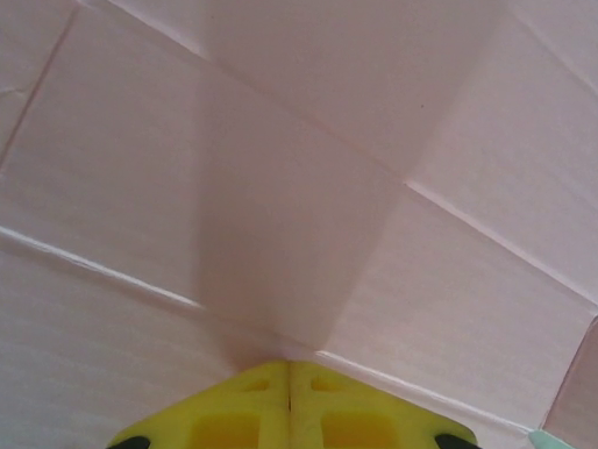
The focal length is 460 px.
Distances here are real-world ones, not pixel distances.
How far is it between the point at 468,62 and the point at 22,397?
0.11 m

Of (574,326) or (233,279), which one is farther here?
(574,326)

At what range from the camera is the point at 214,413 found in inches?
2.76

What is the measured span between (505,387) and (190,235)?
95mm

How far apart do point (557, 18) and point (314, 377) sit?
0.10m

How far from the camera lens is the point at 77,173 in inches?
2.89

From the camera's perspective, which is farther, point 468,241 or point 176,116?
point 468,241

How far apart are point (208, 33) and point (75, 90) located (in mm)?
24

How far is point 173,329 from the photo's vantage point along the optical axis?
8.5 cm

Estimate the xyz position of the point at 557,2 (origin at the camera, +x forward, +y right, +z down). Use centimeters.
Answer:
(10.4, 5.9, -5.1)

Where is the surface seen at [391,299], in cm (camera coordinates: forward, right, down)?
(10.3, 2.1, 1.7)

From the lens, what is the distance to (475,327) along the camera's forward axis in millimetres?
115

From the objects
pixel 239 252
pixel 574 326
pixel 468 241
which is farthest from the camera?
pixel 574 326

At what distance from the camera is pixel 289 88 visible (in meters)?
0.08

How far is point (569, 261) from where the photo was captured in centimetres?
12.3

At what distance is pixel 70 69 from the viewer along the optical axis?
70 millimetres

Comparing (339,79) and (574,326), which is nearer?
(339,79)

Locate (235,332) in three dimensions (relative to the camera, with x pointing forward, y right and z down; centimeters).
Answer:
(9.0, -1.3, 2.1)

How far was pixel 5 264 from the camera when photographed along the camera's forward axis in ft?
0.24

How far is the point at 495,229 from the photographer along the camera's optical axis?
0.363ft

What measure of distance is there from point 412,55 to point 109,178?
6.3cm

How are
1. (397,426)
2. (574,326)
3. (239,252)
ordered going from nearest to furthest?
(397,426) → (239,252) → (574,326)

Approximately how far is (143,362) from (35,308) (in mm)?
21
